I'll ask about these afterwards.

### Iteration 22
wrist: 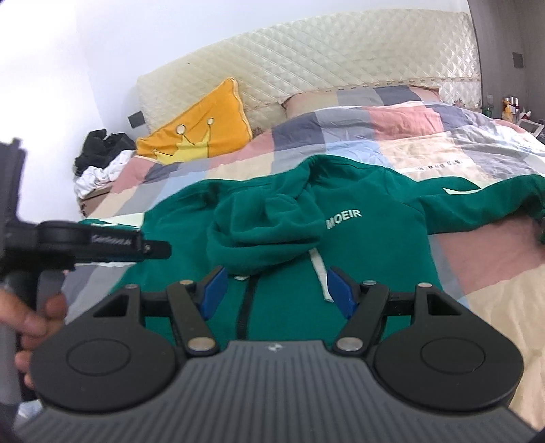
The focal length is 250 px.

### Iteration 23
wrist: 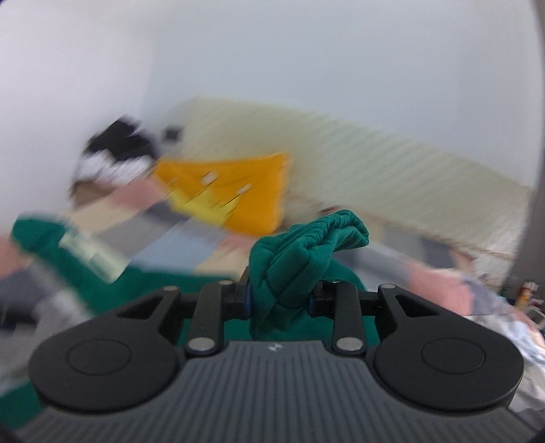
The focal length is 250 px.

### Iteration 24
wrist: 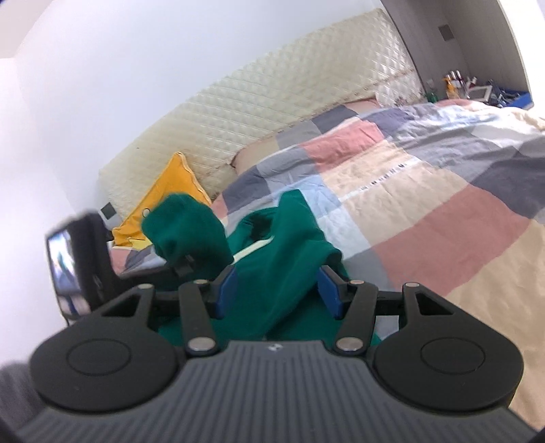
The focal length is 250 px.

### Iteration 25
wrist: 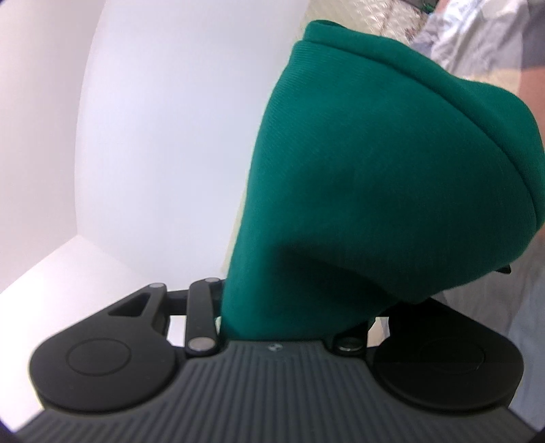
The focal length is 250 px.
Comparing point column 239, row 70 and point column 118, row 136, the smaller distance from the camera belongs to point column 239, row 70.
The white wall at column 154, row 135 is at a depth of 137 cm.
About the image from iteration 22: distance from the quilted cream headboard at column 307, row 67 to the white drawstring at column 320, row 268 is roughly 99 cm
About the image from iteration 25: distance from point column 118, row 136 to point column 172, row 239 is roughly 82 cm
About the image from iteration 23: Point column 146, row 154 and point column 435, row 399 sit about 155 cm from each other.
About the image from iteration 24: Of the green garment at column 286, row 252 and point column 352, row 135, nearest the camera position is the green garment at column 286, row 252.
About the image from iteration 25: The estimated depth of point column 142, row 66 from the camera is 119 cm.
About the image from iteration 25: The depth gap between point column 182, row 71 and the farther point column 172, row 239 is 46 cm.
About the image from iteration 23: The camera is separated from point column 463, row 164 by 90 cm.
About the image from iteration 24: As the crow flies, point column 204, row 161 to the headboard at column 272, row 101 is 44 cm.
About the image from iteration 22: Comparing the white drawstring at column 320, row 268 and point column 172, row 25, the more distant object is point column 172, row 25.
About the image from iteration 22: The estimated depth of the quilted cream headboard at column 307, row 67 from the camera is 101 cm.
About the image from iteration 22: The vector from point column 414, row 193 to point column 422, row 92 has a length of 75 cm.
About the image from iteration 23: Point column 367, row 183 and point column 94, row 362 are 108 cm apart.
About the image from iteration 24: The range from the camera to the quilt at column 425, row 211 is 41 cm.
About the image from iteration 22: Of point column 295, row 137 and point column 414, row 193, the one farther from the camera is point column 295, row 137.
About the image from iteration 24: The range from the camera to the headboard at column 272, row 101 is 109 cm.
